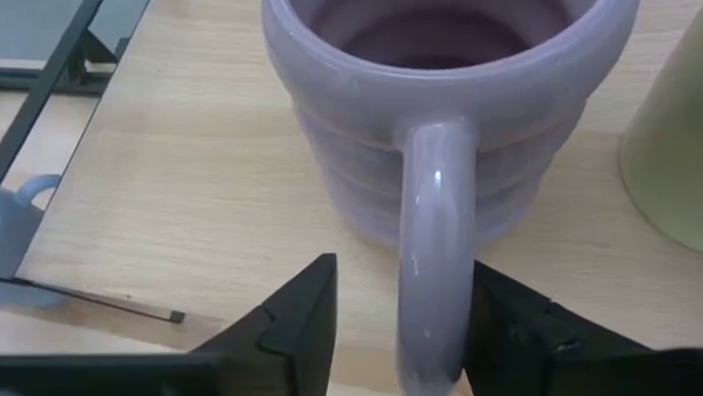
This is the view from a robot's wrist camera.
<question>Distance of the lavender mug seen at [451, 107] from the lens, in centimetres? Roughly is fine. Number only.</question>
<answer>8</answer>
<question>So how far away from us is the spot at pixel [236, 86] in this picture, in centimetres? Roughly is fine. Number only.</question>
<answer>22</answer>
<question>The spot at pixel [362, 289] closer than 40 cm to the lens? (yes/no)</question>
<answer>Yes</answer>
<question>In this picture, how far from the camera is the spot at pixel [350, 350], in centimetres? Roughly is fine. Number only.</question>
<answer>16</answer>
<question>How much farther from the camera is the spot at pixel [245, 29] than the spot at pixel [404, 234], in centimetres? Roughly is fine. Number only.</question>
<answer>16</answer>
